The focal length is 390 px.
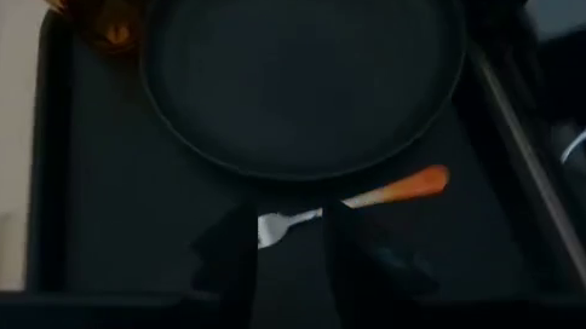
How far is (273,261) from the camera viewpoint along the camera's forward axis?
11.06 inches

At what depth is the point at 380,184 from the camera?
30.2cm

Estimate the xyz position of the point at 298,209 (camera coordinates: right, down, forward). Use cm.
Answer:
(0.3, 3.4, 29.5)

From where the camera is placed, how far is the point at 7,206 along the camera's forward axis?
0.977 feet

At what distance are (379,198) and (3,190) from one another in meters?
0.30

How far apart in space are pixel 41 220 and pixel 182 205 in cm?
10.5

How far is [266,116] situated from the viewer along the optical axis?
0.32 m

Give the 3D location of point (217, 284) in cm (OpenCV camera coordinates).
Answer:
(-1.2, 1.9, 6.2)

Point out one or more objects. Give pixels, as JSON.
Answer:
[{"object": "fork", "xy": [356, 201]}]

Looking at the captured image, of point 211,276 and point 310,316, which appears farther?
point 310,316

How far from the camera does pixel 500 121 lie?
31.4 centimetres

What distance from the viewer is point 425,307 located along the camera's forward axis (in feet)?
0.19

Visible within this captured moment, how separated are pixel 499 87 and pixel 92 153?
0.34m

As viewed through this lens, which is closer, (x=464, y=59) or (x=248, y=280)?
(x=248, y=280)

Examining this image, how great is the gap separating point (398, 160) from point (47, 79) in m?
0.30

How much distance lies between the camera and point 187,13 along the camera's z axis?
0.35 m

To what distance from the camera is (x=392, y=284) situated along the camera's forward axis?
0.212ft

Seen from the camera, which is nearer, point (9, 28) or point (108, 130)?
point (108, 130)
